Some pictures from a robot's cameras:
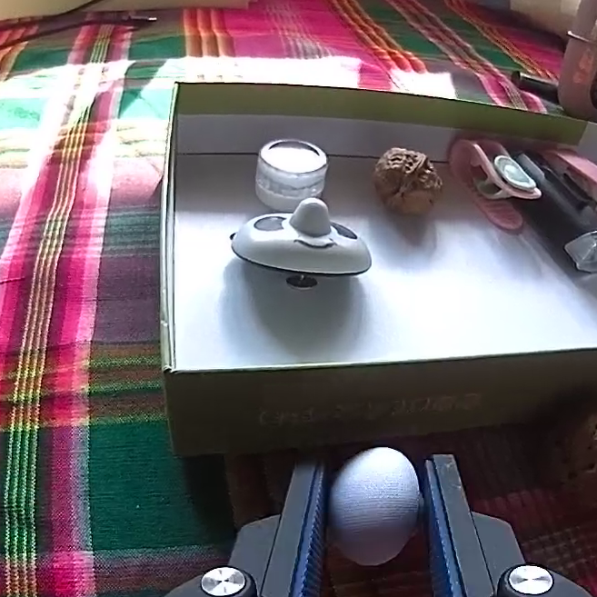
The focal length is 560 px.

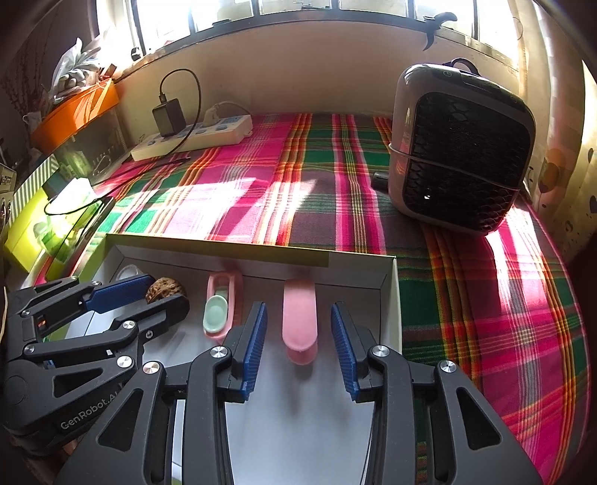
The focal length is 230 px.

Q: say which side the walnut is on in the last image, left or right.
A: left
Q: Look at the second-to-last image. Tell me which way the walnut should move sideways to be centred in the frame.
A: left
